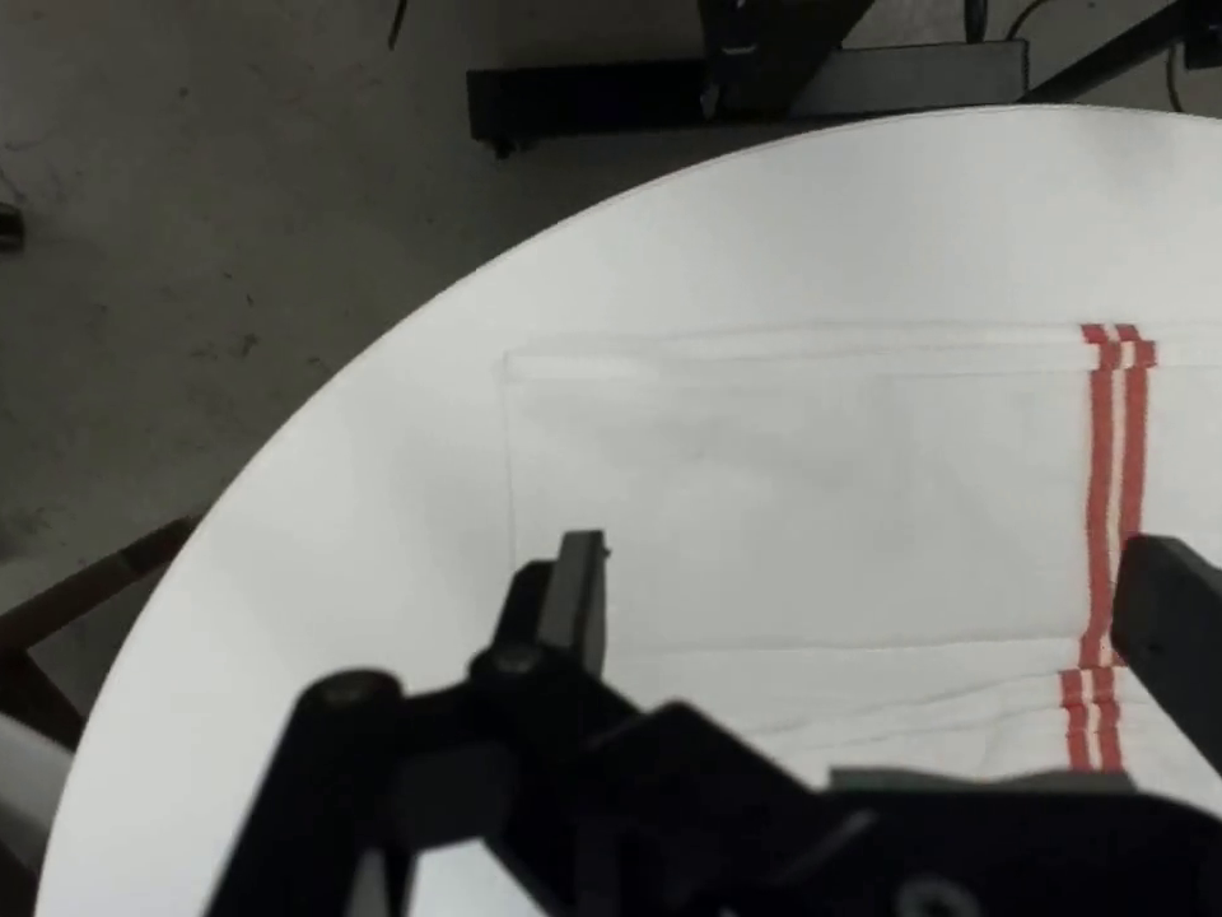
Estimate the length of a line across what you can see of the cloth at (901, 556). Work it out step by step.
Real span ≈ 19.8 cm
Edges: (899, 765), (904, 327)
Apparent span = √((904 − 899)² + (765 − 327)²) = 438 px
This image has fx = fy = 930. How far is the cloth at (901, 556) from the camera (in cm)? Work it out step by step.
Distance = focal length × real span ÷ apparent span = 930 × 19.8 ÷ 438 = 42.0 cm
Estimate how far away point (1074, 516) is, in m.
0.413
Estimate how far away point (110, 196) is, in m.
1.060
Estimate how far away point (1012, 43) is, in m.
0.989
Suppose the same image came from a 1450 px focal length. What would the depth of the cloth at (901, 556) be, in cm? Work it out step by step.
Distance = focal length × real span ÷ apparent span = 1450 × 19.8 ÷ 438 = 65.5 cm
